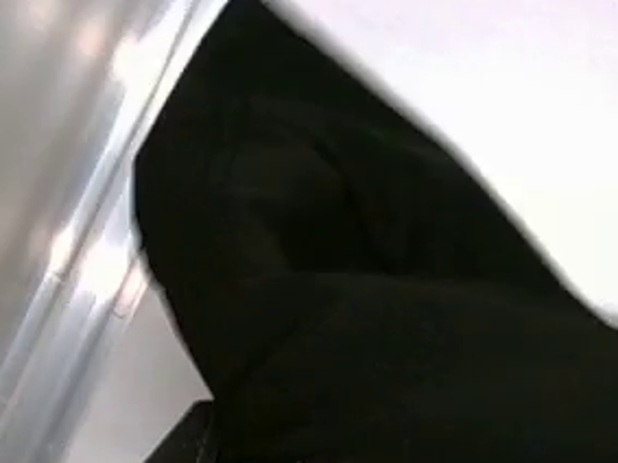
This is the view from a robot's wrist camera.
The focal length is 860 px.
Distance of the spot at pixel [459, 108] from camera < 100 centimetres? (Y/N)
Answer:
Y.
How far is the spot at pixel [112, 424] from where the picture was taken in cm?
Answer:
About 41.3 centimetres.
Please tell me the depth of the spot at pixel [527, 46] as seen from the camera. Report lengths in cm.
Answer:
About 42.9 centimetres.
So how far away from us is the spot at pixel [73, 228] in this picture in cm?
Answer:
About 42.9 centimetres.
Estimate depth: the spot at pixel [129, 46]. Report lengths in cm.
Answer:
About 43.6 centimetres.
